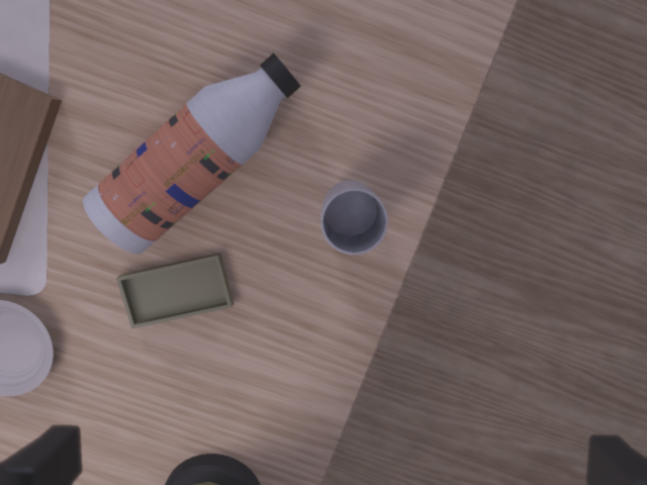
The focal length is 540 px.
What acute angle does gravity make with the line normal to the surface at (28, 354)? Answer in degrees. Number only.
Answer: 0
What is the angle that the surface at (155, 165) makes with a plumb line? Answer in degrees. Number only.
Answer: 74
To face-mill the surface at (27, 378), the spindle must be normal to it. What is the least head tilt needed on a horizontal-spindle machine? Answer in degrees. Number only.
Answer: 46
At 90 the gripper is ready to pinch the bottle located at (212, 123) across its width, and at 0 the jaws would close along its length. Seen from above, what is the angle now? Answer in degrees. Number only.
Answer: 41
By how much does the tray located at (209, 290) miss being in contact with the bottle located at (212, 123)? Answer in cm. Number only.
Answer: 2.1
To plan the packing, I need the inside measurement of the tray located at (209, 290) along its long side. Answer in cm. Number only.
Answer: 7.9
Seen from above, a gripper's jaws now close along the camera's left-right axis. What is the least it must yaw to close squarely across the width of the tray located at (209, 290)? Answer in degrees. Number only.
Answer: 76
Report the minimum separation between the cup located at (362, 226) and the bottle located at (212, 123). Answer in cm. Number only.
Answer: 6.0
